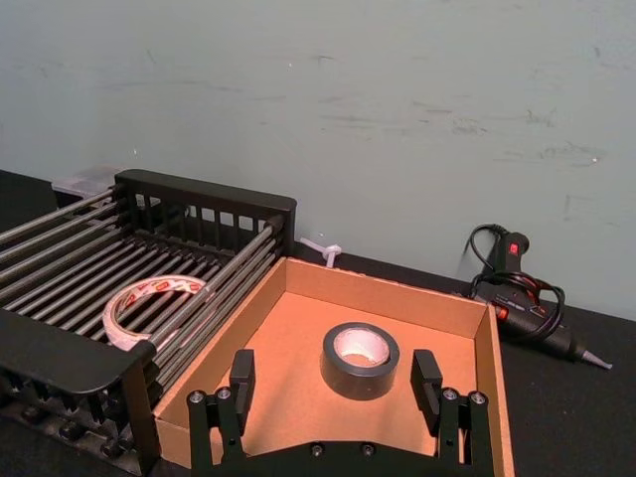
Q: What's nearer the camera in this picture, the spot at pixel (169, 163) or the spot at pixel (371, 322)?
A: The closer one is the spot at pixel (371, 322).
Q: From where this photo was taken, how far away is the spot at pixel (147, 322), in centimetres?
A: Approximately 34.5 centimetres.
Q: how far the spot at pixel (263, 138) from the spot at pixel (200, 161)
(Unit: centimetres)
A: About 10.6 centimetres, straight-line.
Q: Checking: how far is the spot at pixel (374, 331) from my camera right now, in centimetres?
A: I'd estimate 31.7 centimetres.
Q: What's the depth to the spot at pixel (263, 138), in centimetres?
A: Somewhere near 47.3 centimetres.
